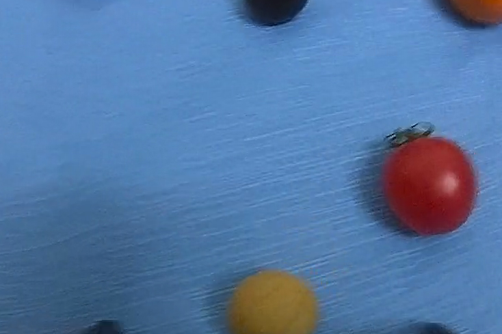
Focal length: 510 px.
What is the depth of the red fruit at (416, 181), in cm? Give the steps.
Real size: about 3.0 cm
Edge pixels: (381, 181), (476, 181)
Size in pixels = 476 - 381 = 95 px
Depth = focal length * real size / size in pixels = 510 * 3.0 / 95 = 16.1 cm
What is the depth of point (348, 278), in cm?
15.7
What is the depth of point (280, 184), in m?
0.167
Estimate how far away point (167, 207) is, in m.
0.166
